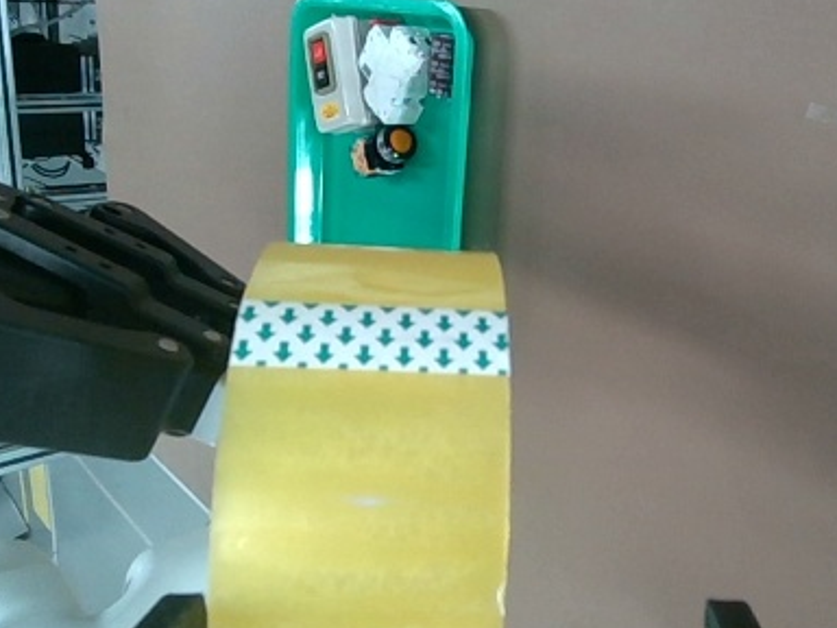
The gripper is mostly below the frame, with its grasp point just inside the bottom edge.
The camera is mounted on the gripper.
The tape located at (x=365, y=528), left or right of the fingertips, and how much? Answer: Left: 1.7 cm
